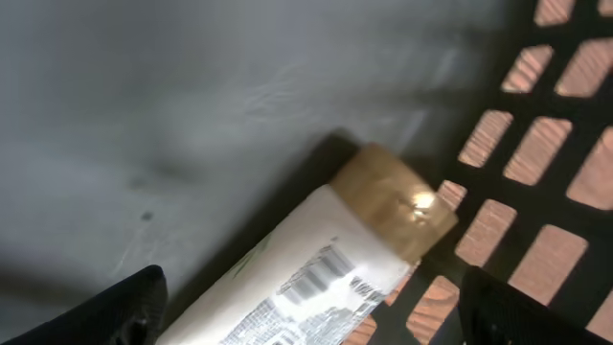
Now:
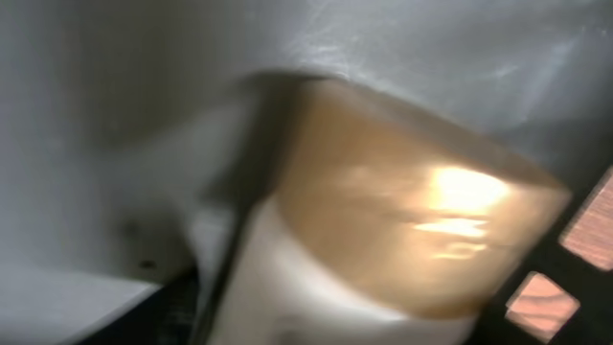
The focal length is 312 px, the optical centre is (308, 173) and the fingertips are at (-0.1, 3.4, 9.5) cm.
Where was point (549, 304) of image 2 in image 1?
[437, 306]
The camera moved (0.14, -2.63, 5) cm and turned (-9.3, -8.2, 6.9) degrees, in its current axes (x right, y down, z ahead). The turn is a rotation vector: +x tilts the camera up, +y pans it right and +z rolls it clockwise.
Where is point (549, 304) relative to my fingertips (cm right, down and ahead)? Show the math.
Same point in image 1: (437, 306)
Lens distortion: small
Without the rotation = (437, 306) rotated by (9.3, 8.2, -6.9) degrees = (497, 238)
Shift in y = 238 - 304 = -66 px
Pixels from centre = 238 - 173 = 65 px
Depth = (focal length * move down - pixels from centre * move ahead) / shift = (312 * (-2.63) - 65 * 5) / (-66) = (-820.56 - 325) / (-66) = -1145.56 / (-66) = 17.4 cm
Right of the camera ≈ 13.6 cm
Down from the camera ≈ 7.4 cm
Offset = (right, down, depth) - fingertips = (13.6, 7.4, 17.4) - (-0.1, 3.4, 9.5) = (13.7, 4.0, 7.9) cm
Between the fingers? no
